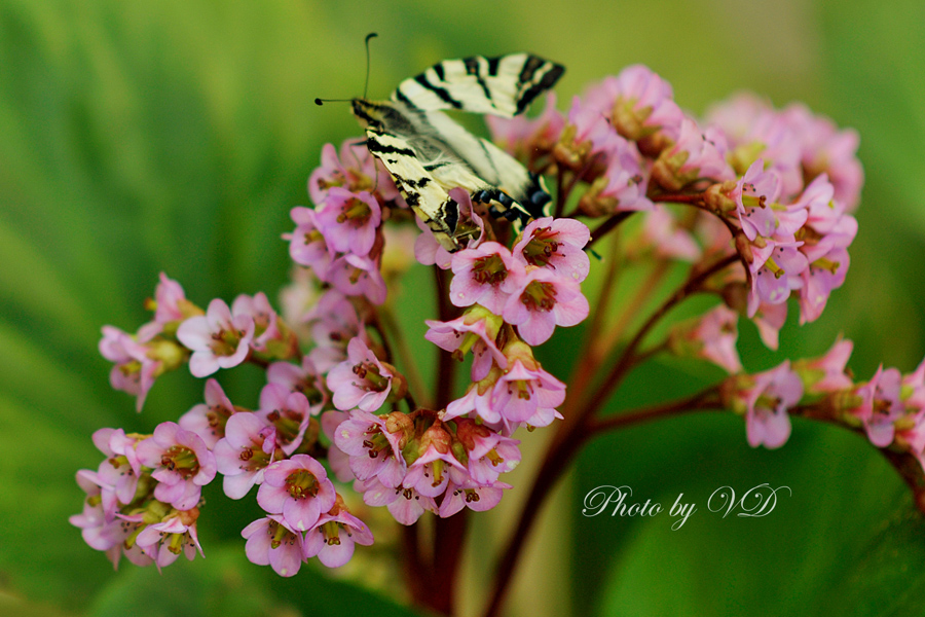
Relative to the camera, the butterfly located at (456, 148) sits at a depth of 22.3 centimetres.
